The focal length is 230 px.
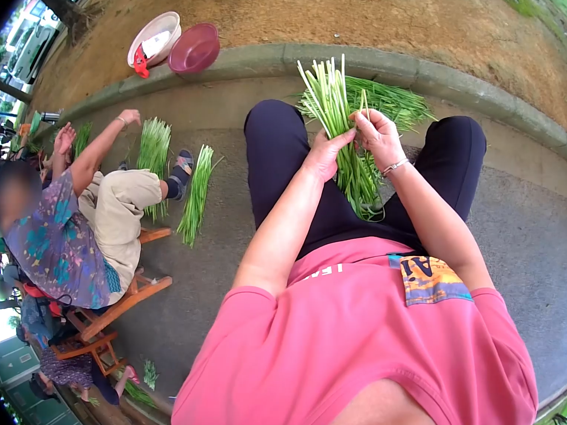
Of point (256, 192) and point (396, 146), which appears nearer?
point (396, 146)

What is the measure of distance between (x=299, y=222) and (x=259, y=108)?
0.839ft

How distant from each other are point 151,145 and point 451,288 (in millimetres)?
1232

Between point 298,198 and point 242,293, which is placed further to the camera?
point 298,198

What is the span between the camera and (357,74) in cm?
70.9

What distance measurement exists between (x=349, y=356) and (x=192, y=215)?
0.923m

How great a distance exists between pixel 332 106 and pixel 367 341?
0.342 metres

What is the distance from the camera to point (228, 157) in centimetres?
93.7

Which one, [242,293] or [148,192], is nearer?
[242,293]

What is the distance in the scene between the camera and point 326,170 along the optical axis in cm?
38.8

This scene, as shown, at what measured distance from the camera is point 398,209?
40.0 centimetres

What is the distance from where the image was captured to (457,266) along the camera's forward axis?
25.6 centimetres

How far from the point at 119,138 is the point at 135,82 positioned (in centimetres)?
35.0

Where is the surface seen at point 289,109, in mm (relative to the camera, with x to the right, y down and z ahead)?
(10, -215, 442)

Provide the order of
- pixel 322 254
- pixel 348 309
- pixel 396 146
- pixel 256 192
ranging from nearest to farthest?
1. pixel 348 309
2. pixel 396 146
3. pixel 322 254
4. pixel 256 192

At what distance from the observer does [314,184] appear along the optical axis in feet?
1.257

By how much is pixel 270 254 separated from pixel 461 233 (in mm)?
293

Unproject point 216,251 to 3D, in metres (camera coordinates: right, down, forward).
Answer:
(-0.293, 0.168, 0.957)

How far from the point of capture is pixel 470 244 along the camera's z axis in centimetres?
25.7

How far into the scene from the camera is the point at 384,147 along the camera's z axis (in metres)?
0.314

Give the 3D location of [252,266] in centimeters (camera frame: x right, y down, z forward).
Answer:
(-4.5, 7.7, 32.2)

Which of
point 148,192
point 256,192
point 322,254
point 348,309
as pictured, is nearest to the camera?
point 348,309

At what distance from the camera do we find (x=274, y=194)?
0.434 m
